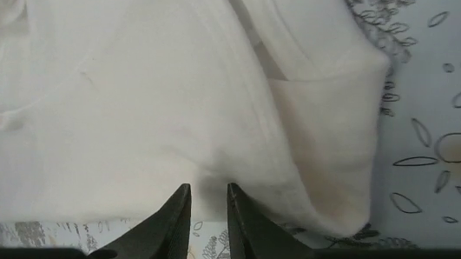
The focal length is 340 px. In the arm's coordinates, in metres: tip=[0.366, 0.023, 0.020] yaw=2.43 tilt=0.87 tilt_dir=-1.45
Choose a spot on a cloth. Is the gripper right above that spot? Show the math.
Cloth: at (121, 91)
Where the gripper would land: (221, 184)
Error right in the image ≈ -0.068 m
Error up in the image ≈ 0.035 m
Image right, in the arm's axes = (cos(yaw), sin(yaw)) = (cos(2.43), sin(2.43)) = (-0.757, 0.653)
Image up, in the arm's axes = (-sin(yaw), cos(yaw)) = (-0.653, -0.757)
Move = error right * image right + error up * image up = -0.068 * (-0.757, 0.653) + 0.035 * (-0.653, -0.757) = (0.029, -0.071) m
New position = tip + move = (0.366, 0.023) + (0.029, -0.071) = (0.395, -0.048) m
Distance to move = sqrt(0.029^2 + (-0.071)^2) = 0.077 m
Lined up (within 0.02 m)? 0.077 >= 0.02, so no
